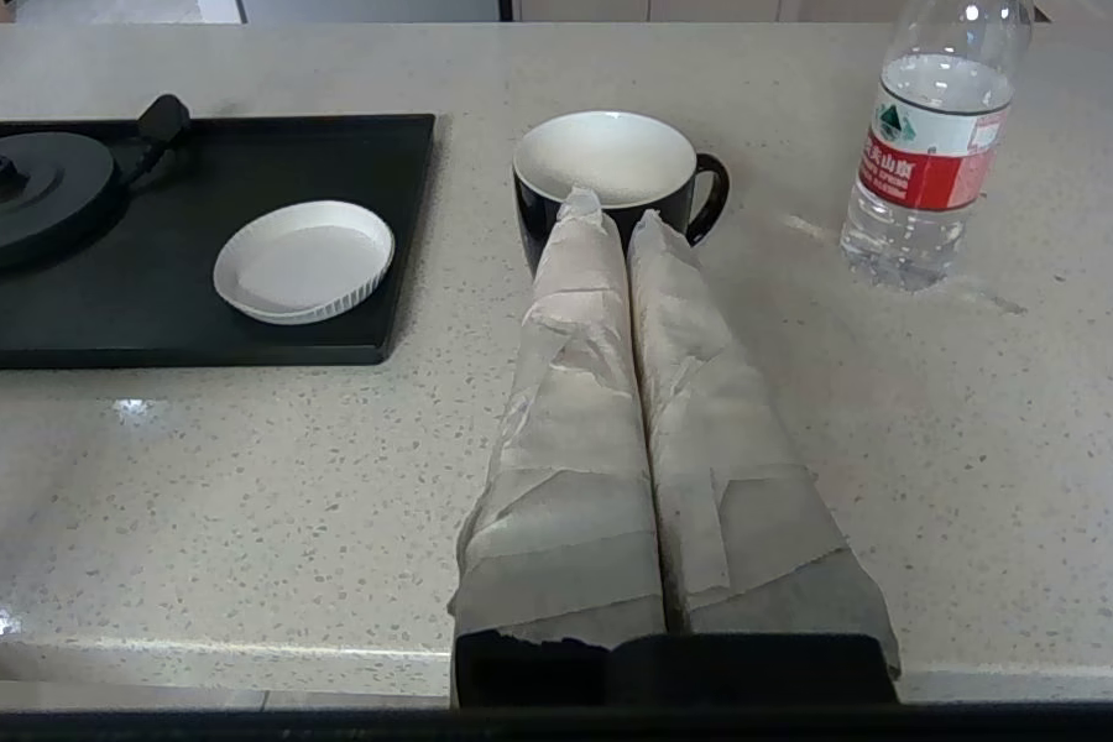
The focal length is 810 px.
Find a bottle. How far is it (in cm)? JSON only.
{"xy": [961, 38], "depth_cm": 35.8}
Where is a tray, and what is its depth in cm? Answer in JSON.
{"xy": [114, 307], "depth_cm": 44.9}
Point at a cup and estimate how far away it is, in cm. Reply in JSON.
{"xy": [615, 152], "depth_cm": 42.2}
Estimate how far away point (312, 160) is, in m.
0.56
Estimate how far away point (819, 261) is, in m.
0.47
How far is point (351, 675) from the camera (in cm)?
31.6
